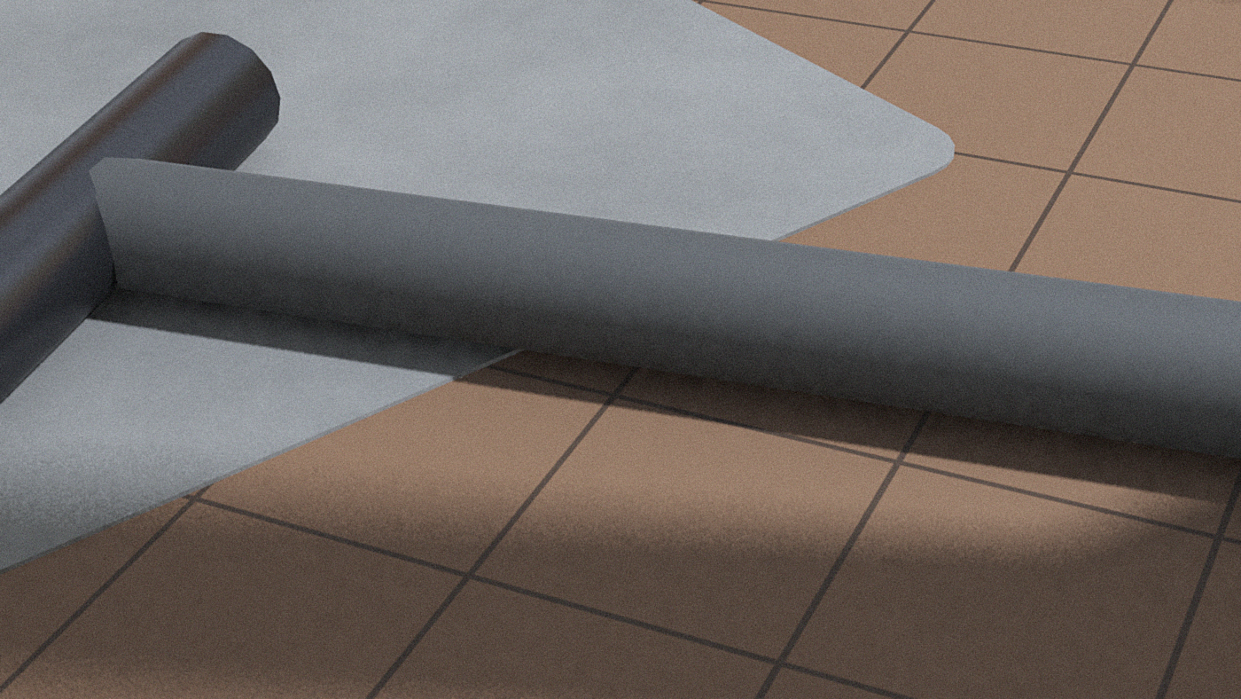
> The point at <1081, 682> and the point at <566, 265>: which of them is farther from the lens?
The point at <566, 265>
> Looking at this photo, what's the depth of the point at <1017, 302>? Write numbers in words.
Thirty-three centimetres
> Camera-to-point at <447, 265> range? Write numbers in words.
Thirty-five centimetres
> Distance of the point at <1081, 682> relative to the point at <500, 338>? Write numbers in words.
Twelve centimetres
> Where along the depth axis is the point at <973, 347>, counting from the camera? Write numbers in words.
Thirty-three centimetres
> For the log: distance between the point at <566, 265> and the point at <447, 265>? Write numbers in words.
Two centimetres
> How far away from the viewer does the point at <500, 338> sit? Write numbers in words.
Thirty-six centimetres
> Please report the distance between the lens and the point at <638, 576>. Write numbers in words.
Thirty-one centimetres
